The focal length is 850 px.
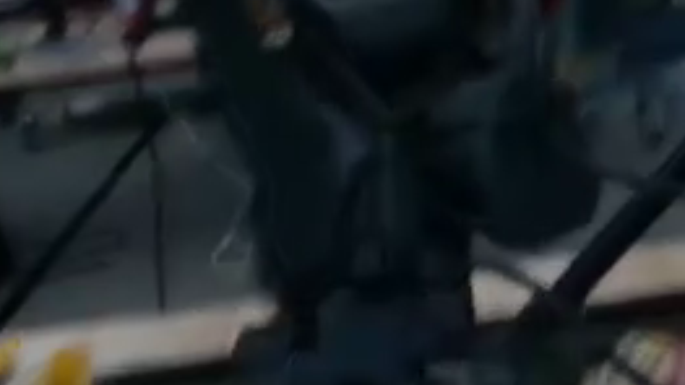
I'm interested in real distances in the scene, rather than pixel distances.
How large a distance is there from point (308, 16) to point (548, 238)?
6.48 inches

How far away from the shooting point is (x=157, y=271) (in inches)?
127.54

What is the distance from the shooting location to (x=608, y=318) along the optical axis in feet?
2.277

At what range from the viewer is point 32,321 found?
120.39 inches

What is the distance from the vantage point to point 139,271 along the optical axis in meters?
3.267

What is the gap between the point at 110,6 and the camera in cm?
358.4

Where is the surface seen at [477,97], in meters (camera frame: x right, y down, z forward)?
(0.061, -0.042, 0.383)

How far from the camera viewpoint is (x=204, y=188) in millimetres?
3954

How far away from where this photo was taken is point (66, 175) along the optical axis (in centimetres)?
434.9

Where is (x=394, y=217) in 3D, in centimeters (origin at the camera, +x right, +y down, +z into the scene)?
(2.6, 1.2, 41.9)

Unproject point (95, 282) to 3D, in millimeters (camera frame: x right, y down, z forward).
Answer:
(-877, 337, 3261)

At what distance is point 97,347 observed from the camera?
2.752 ft

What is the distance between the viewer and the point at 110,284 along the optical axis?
321.5 centimetres
